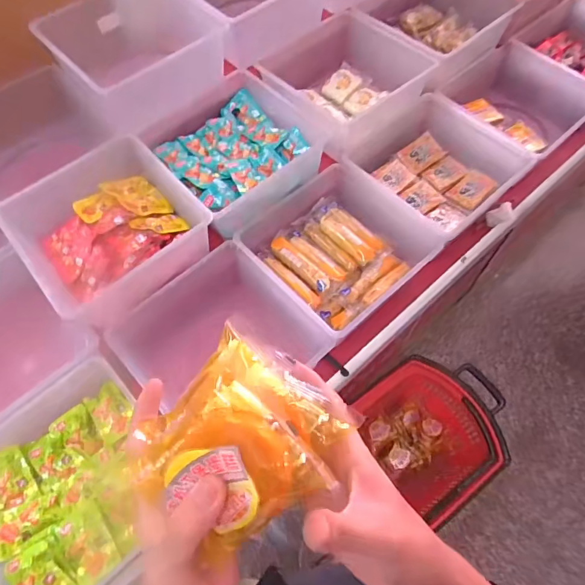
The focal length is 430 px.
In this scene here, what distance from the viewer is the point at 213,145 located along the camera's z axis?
0.924m

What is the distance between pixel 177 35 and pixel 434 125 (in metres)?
0.644

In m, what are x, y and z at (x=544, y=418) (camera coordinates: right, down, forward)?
(0.873, 0.438, 1.503)

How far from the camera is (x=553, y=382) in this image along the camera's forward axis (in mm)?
1575

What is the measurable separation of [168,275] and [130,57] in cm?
58.9

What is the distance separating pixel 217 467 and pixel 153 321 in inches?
24.01

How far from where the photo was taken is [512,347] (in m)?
1.609

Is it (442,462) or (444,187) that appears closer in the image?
(444,187)

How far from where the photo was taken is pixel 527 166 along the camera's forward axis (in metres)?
0.909

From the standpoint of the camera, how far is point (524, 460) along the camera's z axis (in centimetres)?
147.6

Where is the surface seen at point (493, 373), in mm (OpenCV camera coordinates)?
(727, 291, 1566)

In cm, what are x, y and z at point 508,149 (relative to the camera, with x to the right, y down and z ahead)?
(46.4, -30.8, 93.3)

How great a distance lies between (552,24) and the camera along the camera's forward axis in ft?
3.832

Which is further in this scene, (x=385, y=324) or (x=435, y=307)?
(x=435, y=307)

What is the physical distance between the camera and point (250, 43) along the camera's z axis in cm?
91.7

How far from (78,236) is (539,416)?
1539 millimetres

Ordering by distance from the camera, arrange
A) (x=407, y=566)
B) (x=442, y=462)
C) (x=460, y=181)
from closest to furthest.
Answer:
(x=407, y=566), (x=460, y=181), (x=442, y=462)

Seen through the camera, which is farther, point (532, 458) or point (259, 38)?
point (532, 458)

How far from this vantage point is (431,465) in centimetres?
132.0

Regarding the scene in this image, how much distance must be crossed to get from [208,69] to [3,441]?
809 mm

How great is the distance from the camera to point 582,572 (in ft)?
4.370

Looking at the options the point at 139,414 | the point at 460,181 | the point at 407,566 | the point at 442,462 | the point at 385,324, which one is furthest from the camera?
the point at 442,462

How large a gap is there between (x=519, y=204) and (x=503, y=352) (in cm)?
77.6
